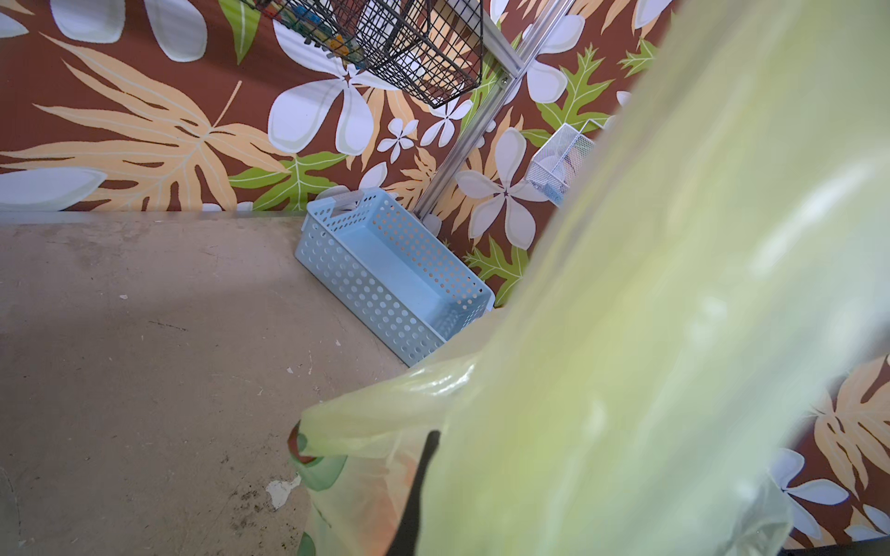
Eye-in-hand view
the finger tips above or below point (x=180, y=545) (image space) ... above
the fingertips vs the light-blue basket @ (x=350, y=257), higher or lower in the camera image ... lower
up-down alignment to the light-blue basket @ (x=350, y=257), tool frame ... 8.1 centimetres down
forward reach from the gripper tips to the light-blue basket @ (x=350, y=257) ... 32.0 centimetres
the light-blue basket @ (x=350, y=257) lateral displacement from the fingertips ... 12.3 centimetres to the left
